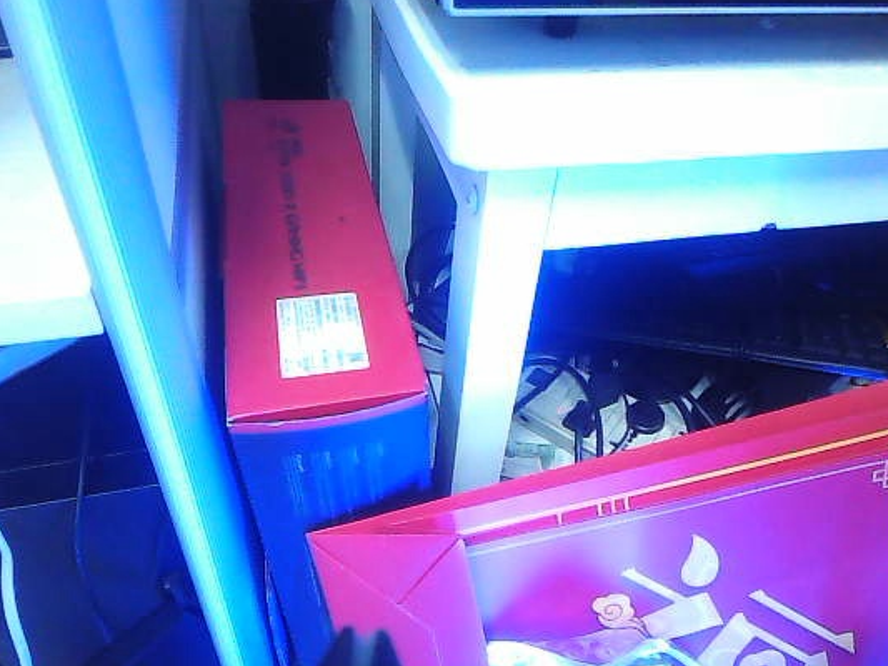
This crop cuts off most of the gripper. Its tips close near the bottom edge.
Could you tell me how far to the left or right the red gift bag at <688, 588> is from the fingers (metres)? 0.168 metres to the right
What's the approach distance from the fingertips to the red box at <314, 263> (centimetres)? around 38.9 centimetres
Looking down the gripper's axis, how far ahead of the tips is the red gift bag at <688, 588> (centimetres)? around 28.7 centimetres
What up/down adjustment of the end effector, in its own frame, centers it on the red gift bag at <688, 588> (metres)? 0.299 metres down
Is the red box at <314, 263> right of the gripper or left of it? left
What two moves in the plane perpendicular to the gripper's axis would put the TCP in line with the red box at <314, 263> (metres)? 0.075 metres to the left, then 0.117 metres down
